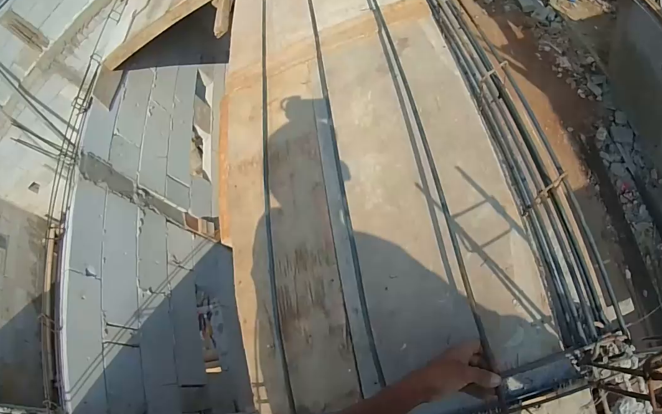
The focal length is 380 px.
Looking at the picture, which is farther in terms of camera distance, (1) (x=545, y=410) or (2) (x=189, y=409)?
(2) (x=189, y=409)

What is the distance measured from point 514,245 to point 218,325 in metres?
1.959

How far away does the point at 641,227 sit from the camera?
140.76 inches

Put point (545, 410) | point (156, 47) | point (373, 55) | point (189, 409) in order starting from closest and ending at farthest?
point (545, 410), point (373, 55), point (189, 409), point (156, 47)

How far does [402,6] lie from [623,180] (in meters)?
4.746

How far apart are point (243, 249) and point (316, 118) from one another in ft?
1.137

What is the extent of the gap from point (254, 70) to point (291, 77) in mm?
129

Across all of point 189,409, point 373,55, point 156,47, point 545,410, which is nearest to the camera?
point 545,410

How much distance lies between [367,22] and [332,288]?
69.1 centimetres

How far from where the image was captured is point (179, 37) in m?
2.381

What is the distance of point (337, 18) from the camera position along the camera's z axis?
3.269 ft

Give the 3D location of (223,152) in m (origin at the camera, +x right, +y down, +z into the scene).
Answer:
(-0.298, -0.146, 1.018)

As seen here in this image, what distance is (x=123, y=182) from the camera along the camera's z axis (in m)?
1.723

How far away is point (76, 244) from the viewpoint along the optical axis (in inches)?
53.01

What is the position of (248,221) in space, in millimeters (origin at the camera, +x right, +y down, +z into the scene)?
(-189, 32, 861)

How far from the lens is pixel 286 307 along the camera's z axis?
2.455 feet

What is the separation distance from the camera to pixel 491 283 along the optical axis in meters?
0.589

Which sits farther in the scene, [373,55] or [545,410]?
[373,55]

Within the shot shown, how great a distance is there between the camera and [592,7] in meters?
4.943

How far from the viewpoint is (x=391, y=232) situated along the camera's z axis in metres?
0.704

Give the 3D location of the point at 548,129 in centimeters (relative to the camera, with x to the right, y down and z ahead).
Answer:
(268.6, -98.8, 415.9)

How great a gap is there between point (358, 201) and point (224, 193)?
0.380 m
